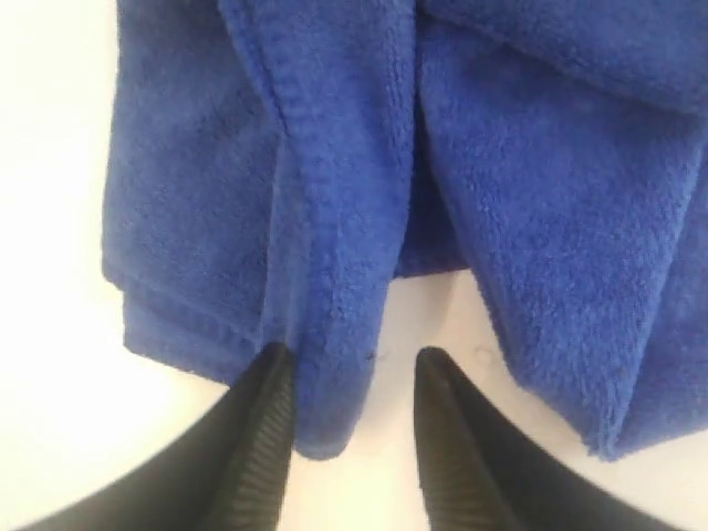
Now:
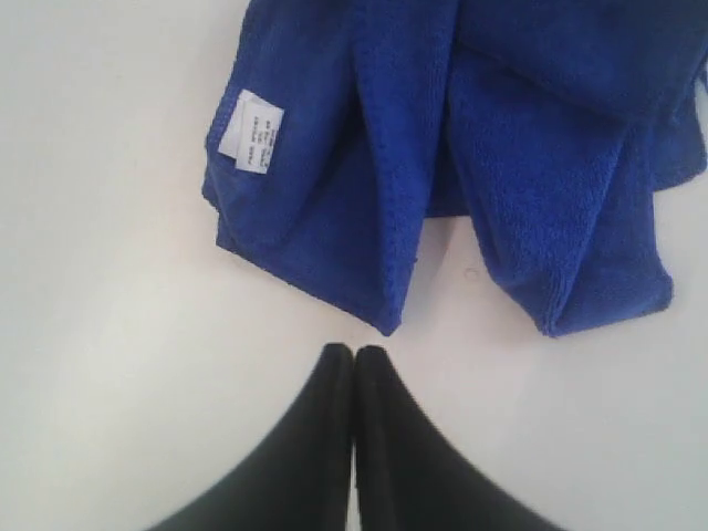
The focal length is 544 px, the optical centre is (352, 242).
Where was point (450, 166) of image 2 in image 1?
[435, 201]
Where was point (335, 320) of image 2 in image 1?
hidden
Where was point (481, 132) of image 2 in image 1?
[474, 154]
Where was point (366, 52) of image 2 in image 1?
[279, 53]
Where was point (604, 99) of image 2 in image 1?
[671, 87]
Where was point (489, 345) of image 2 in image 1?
hidden
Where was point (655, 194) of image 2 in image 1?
out of view
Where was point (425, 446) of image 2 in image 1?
on the gripper
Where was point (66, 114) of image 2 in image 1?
out of view
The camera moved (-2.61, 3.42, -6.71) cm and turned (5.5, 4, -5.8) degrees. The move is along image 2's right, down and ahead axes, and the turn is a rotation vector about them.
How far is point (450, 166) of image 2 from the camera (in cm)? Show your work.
Same point in image 1: (435, 201)
Lens distortion: small
Corrected for the turn = (435, 201) rotated by (-5.5, -4, 5.8) degrees = (397, 260)
Shift in y = 260 - 166 = 94 px
Pixels from centre = 260 - 242 = 18 px
Depth = (focal length × move down - pixels from centre × move ahead) / shift = (544 × 3.42 - 18 × (-6.71)) / 94 = (1860.48 - (-120.78)) / 94 = 1981.26 / 94 = 21.1 cm
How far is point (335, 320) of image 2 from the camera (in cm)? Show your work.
Same point in image 1: hidden, so can't triangulate
Estimated depth ≈ 21.8 cm
